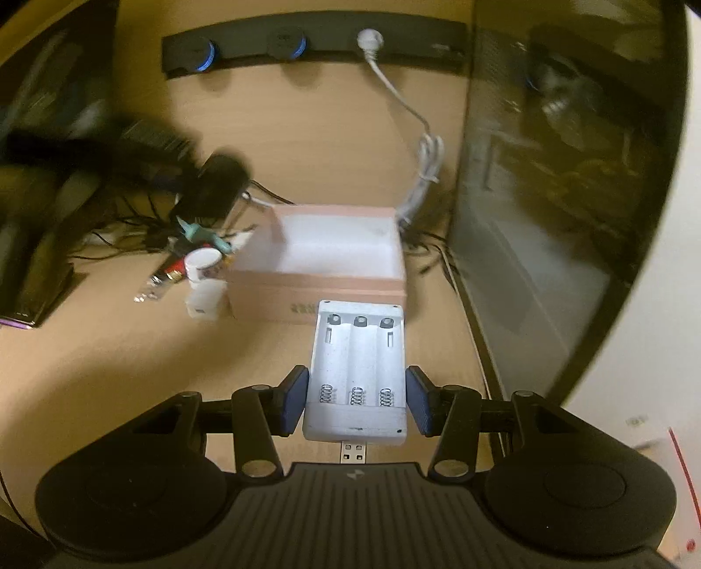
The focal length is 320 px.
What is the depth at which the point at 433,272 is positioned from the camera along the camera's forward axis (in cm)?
49.6

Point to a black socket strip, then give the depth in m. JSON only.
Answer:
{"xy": [307, 44], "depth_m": 0.366}

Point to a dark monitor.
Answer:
(548,197)

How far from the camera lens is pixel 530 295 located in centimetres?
23.3

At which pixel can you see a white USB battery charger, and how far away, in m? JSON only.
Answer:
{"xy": [357, 372], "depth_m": 0.127}

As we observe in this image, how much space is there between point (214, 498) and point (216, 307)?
363mm

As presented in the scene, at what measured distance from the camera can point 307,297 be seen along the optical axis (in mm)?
354

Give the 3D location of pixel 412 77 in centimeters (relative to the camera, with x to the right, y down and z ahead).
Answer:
(8.4, -33.1, 40.9)

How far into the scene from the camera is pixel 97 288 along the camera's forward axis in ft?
1.332

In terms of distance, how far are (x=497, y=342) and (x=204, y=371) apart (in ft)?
0.973

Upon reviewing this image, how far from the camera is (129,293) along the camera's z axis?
0.404 m

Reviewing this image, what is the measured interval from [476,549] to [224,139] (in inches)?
23.06

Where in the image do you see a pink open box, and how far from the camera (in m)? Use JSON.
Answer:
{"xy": [324, 263], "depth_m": 0.474}

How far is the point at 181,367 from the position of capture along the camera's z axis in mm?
312

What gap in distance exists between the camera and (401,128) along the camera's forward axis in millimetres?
460

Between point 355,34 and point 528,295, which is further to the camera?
point 355,34

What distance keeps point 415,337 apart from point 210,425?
0.320m

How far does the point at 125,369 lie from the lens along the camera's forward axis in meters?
0.297

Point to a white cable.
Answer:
(421, 166)

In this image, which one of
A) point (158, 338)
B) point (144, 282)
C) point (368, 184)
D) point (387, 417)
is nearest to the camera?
point (387, 417)

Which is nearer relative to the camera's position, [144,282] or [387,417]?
[387,417]

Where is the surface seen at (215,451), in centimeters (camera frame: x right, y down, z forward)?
(-12.5, 13.6, 24.4)
